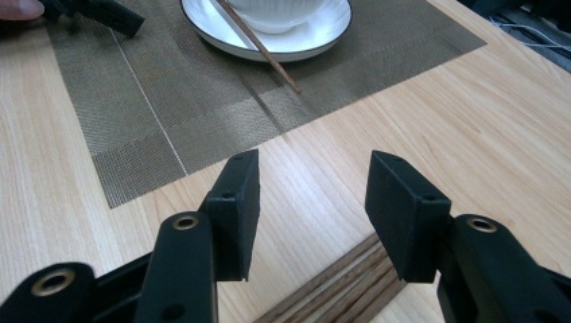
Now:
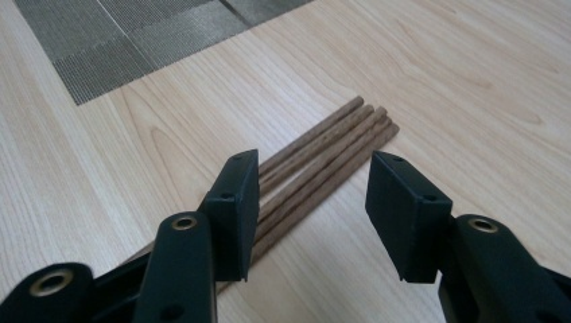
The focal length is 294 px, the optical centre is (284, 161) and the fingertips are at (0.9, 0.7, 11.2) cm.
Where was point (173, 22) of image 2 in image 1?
[209, 120]
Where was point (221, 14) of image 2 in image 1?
[256, 114]
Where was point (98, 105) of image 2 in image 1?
[130, 210]
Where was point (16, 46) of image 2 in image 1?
[61, 135]
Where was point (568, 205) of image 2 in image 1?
out of view
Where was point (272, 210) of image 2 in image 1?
out of view
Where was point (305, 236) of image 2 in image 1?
out of view
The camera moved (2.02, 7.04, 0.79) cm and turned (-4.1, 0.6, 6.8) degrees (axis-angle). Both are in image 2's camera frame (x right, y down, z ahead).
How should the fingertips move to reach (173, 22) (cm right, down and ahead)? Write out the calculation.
In image 1: (209, 120)
Lens distortion: small
Without the rotation = (209, 120) rotated by (4.1, -0.6, -6.8) degrees = (199, 108)
Disparity in y = 108 − 22 = 86 px
Pixels from centre = 108 − 161 = -53 px
Depth = (focal length × move down − pixels from centre × move ahead) ÷ disparity = (294 × 7.04 − (-53) × 0.79) ÷ 86 = (2069.76 − (-41.87)) ÷ 86 = 2111.63 ÷ 86 = 24.6 cm
Right of the camera ≈ -9.4 cm
Down from the camera ≈ -11.7 cm
Offset = (right, down, depth) − fingertips = (-9.4, -11.7, 24.6) − (0.9, 0.7, 11.2) = (-10.3, -12.4, 13.4) cm
Between the fingers? no
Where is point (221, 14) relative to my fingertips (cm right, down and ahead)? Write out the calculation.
In image 1: (256, 114)
Lens distortion: small
Without the rotation = (256, 114) rotated by (4.1, -0.6, -6.8) degrees = (246, 96)
Disparity in y = 96 − 14 = 82 px
Pixels from centre = 96 − 161 = -65 px
Depth = (focal length × move down − pixels from centre × move ahead) ÷ disparity = (294 × 7.04 − (-65) × 0.79) ÷ 82 = (2069.76 − (-51.35)) ÷ 82 = 2121.11 ÷ 82 = 25.9 cm
Right of the camera ≈ -5.6 cm
Down from the camera ≈ -13.1 cm
Offset = (right, down, depth) − fingertips = (-5.6, -13.1, 25.9) − (0.9, 0.7, 11.2) = (-6.5, -13.8, 14.7) cm
Between the fingers? no
